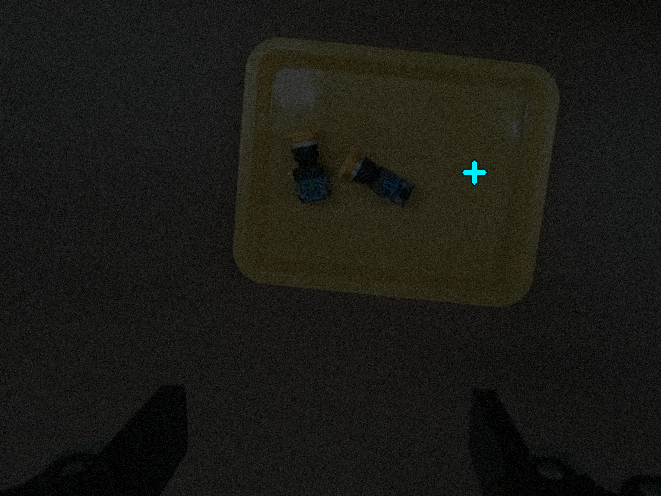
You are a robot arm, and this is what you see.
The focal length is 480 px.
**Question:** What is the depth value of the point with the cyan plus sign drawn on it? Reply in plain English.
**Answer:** From the viewpoint of this photo, the point with the cyan plus sign drawn on it is 551 mm away.

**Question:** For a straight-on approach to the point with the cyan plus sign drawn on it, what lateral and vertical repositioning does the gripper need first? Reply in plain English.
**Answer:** Relative to where the gripper currently aims, the point with the cyan plus sign drawn on it lies 140 mm right and 73 mm up.

